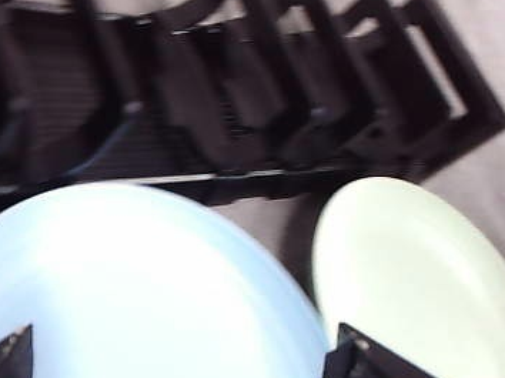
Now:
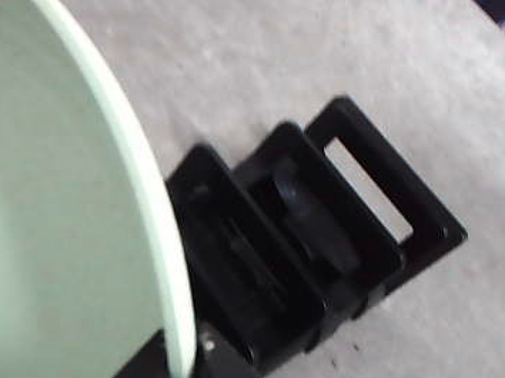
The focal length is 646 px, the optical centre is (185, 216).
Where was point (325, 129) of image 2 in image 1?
[409, 15]
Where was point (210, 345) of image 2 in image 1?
on the gripper
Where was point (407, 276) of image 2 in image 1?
[449, 152]
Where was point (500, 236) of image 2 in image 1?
out of view
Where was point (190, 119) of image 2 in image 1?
out of view
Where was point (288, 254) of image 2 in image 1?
[358, 66]
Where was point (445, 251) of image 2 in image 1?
[489, 134]
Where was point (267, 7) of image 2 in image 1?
out of view
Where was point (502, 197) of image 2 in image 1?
out of view
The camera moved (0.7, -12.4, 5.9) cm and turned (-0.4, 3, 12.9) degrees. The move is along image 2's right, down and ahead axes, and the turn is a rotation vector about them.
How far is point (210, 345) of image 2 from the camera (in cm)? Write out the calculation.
Same point in image 1: it moves with the camera, so can't triangulate
Depth by eye ≈ 11.8 cm
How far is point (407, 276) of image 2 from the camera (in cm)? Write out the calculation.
Same point in image 1: (449, 152)
Lens distortion: small
Corrected for the turn = (449, 152) rotated by (0.4, -3, -12.9) degrees = (390, 96)
Disparity in y = 96 − 276 = -180 px
Pixels from centre = 96 − 216 = -120 px
Depth = (focal length × move down − pixels from centre × move ahead) / disparity = (646 × (-12.4) − (-120) × 5.9) / (-180) = (-8010.4 − (-708)) / (-180) = -7302.4 / (-180) = 40.6 cm
